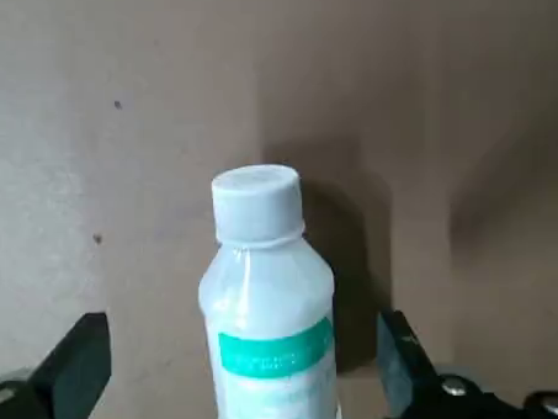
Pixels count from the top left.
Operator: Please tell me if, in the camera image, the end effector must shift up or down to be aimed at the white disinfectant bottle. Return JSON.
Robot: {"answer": "up"}
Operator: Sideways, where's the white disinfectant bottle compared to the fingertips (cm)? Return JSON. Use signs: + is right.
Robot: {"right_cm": 0.6}
